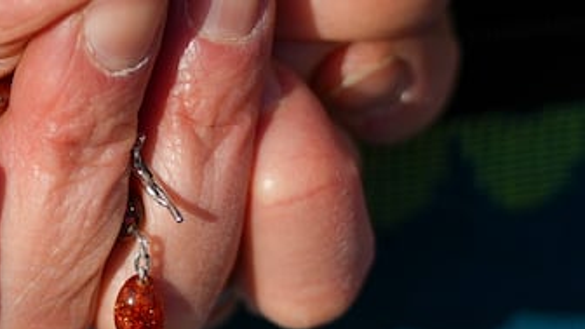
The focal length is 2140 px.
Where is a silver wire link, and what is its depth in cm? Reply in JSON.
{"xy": [152, 181], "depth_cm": 28.7}
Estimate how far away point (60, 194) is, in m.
0.28
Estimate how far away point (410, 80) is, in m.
0.31
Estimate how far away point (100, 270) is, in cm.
29.3
